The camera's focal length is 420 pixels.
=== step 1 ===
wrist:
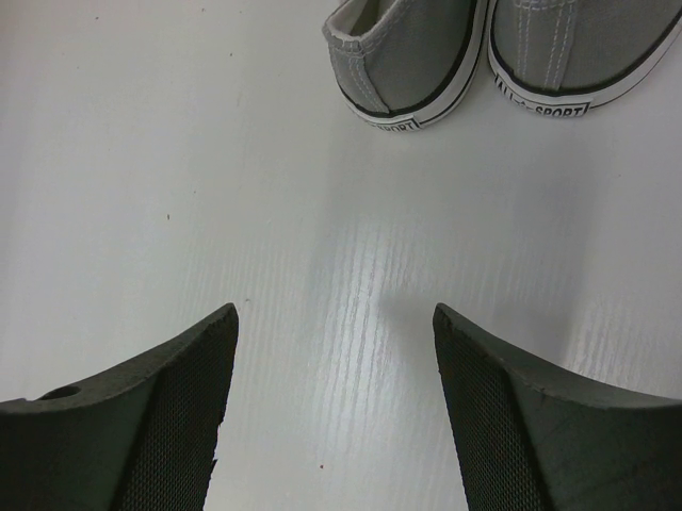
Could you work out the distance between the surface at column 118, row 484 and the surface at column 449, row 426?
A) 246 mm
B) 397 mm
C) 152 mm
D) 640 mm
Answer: C
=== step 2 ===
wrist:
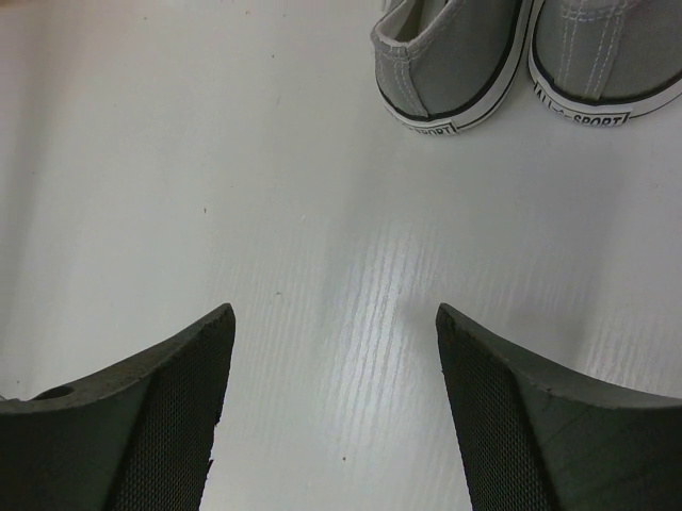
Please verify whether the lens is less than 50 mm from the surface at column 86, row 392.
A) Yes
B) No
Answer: B
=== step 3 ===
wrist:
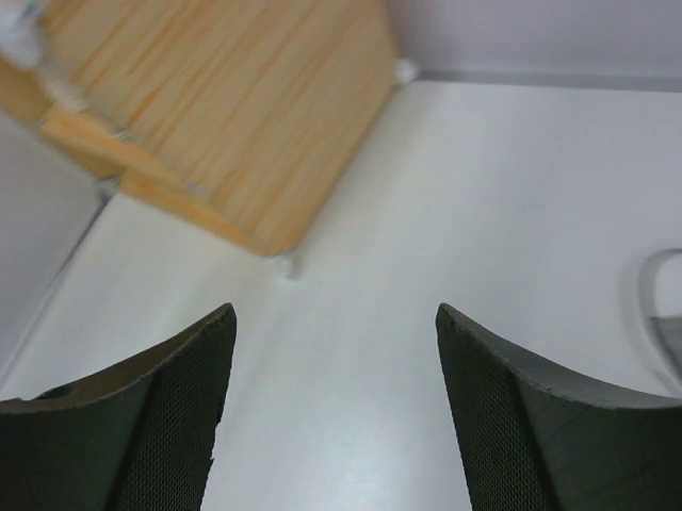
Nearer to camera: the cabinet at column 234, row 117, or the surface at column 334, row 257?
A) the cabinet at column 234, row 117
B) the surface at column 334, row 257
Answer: A
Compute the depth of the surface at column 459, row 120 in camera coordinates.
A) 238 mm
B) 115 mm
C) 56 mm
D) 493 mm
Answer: D
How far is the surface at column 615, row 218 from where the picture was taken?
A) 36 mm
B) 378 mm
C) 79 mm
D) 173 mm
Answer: B
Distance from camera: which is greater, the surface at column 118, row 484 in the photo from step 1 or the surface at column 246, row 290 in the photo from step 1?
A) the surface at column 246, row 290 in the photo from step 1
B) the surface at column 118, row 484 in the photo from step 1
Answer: A
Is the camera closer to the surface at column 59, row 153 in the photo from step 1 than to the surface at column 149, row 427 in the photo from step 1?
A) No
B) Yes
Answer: A
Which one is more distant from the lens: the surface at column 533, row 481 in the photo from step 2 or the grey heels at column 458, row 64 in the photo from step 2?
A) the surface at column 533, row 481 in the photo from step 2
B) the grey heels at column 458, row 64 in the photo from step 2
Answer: B
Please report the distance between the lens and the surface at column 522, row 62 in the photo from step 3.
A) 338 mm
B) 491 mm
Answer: B
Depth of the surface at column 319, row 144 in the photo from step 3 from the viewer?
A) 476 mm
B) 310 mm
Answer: A
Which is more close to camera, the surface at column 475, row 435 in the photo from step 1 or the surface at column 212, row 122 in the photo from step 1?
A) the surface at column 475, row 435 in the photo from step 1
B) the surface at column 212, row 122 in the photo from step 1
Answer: A
